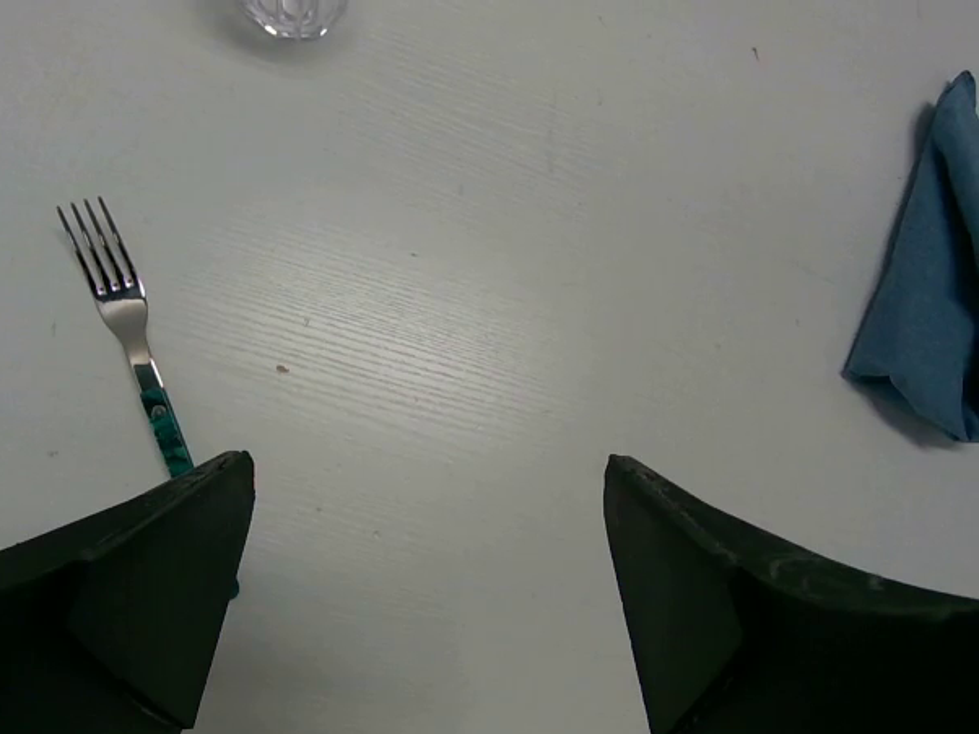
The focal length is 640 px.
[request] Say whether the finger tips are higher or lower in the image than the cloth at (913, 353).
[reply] In the image, the finger tips appear lower than the cloth at (913, 353).
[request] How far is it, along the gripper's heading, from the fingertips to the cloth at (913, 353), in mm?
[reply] Close to 223 mm.
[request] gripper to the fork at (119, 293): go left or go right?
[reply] Looks like left.
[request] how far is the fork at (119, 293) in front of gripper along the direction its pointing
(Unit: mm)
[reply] 171 mm or so.
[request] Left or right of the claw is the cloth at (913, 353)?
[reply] Right, that's it.
